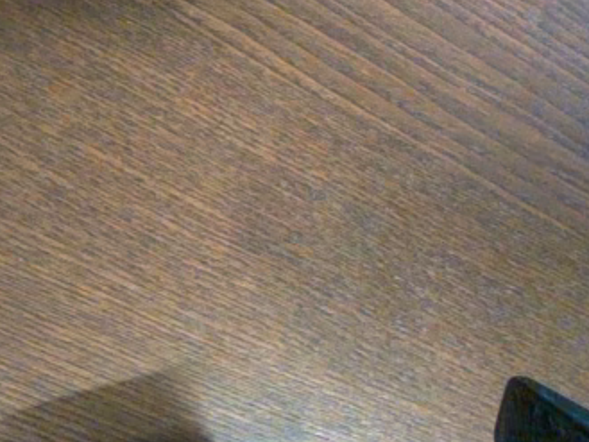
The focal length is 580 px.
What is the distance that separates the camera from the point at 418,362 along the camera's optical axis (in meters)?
0.19

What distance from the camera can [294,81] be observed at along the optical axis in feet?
0.57

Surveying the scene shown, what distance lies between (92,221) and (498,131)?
12.8 cm

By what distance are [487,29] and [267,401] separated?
0.13 meters

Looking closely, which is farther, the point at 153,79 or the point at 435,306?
the point at 435,306

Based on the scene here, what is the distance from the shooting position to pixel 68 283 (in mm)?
159

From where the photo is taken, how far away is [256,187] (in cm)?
17.2

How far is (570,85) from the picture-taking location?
19.7 centimetres

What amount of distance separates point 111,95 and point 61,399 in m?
0.09

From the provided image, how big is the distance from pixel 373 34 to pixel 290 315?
3.48 inches

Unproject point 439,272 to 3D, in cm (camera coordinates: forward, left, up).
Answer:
(18.9, -4.4, -1.6)

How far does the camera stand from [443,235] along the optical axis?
0.618ft

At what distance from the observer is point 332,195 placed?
178 millimetres

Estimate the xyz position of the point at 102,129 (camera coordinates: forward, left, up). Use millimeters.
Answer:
(159, 54, 26)

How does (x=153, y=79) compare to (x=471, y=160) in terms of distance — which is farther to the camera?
(x=471, y=160)

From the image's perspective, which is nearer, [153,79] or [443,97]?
[153,79]

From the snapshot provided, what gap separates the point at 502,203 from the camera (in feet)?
0.63

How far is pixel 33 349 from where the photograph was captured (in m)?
0.16

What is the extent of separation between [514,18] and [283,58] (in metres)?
0.08

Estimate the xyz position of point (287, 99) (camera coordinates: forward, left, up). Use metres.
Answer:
(0.173, 0.003, 0.036)
